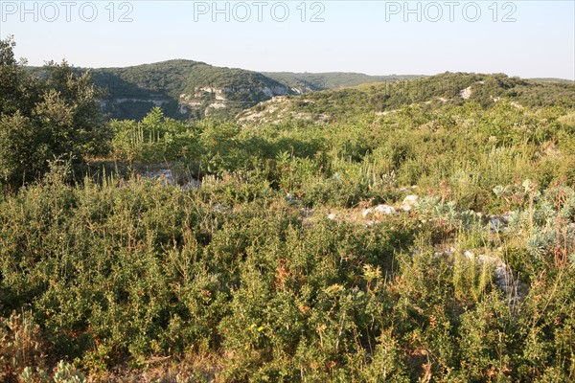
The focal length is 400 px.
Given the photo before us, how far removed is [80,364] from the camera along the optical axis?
3.28 m

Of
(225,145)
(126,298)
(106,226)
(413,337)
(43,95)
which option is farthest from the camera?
(225,145)

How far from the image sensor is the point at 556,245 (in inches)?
179

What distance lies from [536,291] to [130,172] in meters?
6.90

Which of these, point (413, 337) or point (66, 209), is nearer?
point (413, 337)

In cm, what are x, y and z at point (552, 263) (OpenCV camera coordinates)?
(290, 79, 440)

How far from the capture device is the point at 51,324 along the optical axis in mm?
3475

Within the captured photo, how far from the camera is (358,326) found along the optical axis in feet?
11.7

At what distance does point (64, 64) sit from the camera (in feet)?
25.6

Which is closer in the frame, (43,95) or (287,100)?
(43,95)

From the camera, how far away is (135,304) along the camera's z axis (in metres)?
3.63

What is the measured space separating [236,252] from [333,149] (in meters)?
5.00

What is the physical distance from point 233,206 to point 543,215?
176 inches

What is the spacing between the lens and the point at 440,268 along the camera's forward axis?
14.0 ft

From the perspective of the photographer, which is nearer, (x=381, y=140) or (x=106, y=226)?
(x=106, y=226)

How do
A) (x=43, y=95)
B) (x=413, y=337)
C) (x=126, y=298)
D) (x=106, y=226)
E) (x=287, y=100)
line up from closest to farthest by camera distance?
(x=413, y=337) → (x=126, y=298) → (x=106, y=226) → (x=43, y=95) → (x=287, y=100)

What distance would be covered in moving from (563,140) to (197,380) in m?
9.72

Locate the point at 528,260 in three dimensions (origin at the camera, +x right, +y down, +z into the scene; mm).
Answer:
(2629, 758, 4383)

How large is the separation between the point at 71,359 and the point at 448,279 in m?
3.59

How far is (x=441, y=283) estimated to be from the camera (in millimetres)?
4211

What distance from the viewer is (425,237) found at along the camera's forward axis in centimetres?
509

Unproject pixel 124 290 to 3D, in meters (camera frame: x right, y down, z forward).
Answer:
(-1.67, 1.01, 4.10)

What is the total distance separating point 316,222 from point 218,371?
2.47 meters
